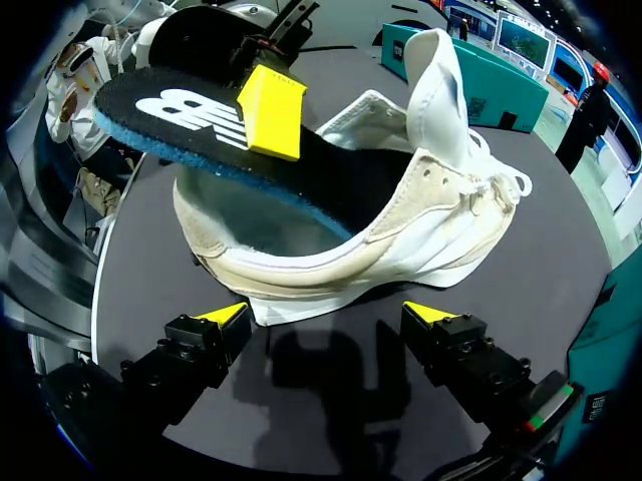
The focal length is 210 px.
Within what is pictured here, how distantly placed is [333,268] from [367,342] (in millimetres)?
90

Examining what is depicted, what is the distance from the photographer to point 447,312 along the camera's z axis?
148 mm

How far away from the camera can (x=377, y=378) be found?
0.13 m

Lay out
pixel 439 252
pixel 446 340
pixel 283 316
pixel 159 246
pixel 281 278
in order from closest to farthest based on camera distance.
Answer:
pixel 446 340 → pixel 281 278 → pixel 439 252 → pixel 283 316 → pixel 159 246

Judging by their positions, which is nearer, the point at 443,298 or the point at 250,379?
the point at 250,379

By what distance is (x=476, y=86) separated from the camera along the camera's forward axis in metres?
0.22

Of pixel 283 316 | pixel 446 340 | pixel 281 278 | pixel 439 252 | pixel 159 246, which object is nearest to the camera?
pixel 446 340

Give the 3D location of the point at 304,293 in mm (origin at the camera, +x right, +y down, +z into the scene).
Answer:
(-11, 33, 110)

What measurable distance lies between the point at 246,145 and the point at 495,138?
421 millimetres

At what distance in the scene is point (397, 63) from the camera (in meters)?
0.39

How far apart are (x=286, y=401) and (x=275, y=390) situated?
0.01 metres

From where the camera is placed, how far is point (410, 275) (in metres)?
0.13

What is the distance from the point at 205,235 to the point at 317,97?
1.203 ft

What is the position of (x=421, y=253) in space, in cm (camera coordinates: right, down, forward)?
(5.2, 1.2, 10.6)

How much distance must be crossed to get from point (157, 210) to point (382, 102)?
11.84 inches

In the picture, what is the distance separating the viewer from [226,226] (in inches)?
3.34

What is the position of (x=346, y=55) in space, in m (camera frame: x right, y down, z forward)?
(0.072, -0.597, 0.541)

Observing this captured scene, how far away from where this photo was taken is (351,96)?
0.34 meters

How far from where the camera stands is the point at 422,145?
0.07 metres

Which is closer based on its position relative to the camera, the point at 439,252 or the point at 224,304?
the point at 439,252

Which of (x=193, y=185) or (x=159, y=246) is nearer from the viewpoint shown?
(x=193, y=185)

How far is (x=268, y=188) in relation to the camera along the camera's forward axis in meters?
0.07

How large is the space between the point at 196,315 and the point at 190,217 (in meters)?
0.13
